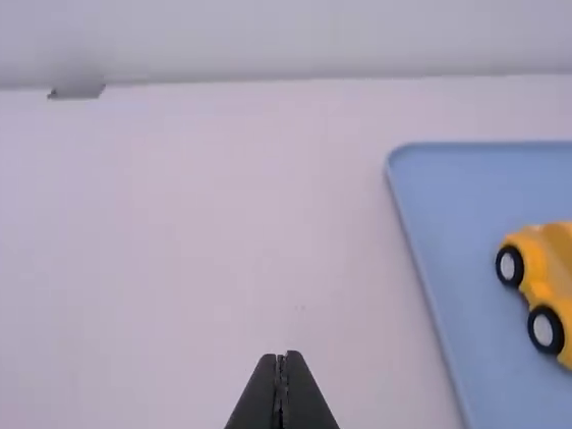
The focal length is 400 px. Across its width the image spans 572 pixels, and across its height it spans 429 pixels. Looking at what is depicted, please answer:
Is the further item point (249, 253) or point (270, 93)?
point (270, 93)

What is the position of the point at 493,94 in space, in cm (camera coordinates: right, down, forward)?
(25.1, -14.5, 48.9)

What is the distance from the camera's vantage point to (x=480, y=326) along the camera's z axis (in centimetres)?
25.2

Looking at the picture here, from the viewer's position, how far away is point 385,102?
0.47 m

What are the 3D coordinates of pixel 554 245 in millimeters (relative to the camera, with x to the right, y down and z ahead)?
(165, 19, 245)

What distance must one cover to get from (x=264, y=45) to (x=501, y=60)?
31.7 centimetres

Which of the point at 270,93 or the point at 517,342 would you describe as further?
the point at 270,93

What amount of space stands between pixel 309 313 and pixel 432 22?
42.4cm

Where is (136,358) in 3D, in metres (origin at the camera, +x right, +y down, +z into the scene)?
(-0.091, 0.088, 0.238)

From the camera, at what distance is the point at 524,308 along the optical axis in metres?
0.26

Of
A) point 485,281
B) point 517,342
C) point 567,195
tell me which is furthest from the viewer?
point 567,195

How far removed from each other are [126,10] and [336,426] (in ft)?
1.77

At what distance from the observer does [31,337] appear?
248 millimetres

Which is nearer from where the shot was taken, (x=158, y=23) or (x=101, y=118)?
(x=101, y=118)

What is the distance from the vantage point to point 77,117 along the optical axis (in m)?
0.45

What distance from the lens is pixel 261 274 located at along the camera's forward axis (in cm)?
28.5

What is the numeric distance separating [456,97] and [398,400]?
0.39 metres

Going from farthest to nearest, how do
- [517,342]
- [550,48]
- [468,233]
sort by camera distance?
[550,48]
[468,233]
[517,342]

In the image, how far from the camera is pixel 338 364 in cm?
23.5

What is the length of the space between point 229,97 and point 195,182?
166 mm

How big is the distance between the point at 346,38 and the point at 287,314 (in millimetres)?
391

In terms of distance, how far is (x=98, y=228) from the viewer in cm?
32.0

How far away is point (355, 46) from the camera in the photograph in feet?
1.71
